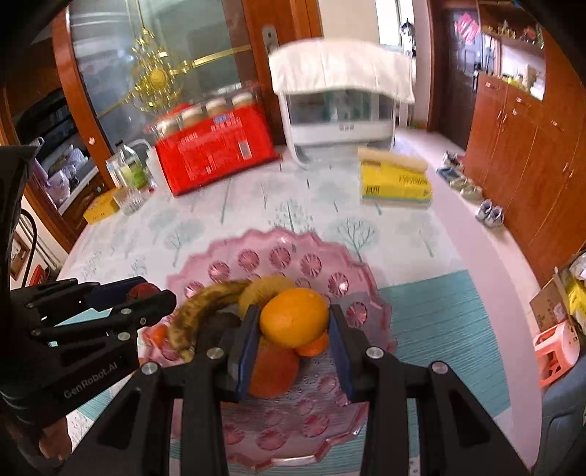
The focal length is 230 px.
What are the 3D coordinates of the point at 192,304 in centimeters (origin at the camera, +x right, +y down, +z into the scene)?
(-12.0, 6.2, 24.1)

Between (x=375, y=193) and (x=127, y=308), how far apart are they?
39.5 cm

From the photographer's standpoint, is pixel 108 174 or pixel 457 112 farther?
pixel 457 112

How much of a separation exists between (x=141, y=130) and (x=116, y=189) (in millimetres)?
225

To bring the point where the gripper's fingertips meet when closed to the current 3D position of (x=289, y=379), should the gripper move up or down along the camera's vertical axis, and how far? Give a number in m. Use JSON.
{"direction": "down", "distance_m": 0.089}

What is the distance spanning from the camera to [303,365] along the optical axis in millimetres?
232

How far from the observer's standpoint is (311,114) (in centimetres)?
40.2

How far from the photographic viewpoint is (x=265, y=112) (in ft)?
1.783

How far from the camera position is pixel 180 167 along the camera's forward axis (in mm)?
473

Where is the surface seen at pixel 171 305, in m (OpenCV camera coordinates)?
(-0.090, 0.039, 0.144)

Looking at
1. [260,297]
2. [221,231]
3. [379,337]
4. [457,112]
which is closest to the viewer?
[379,337]

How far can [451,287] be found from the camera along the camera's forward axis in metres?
0.267

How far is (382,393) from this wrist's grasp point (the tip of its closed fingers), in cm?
7.8

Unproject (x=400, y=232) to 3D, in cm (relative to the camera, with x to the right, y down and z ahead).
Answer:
(18.2, -3.3, 34.8)

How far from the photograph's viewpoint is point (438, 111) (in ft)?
7.030

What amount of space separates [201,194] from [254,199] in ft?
0.536

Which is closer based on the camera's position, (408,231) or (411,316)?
(411,316)

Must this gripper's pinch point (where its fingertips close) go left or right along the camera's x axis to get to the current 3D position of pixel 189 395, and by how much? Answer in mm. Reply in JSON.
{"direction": "left", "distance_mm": 34}

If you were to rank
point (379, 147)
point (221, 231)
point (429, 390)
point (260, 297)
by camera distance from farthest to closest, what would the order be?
1. point (379, 147)
2. point (221, 231)
3. point (260, 297)
4. point (429, 390)

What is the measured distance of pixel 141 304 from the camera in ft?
0.383

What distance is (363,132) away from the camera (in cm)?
42.1

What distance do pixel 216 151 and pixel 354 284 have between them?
0.449 m

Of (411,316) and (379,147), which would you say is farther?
(379,147)

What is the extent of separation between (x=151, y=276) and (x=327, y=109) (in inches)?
19.33

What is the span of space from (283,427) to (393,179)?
0.404m

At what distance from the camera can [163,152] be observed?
0.446m

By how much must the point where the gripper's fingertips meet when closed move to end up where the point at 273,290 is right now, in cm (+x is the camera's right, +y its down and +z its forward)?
(-2.2, 0.4, 10.1)
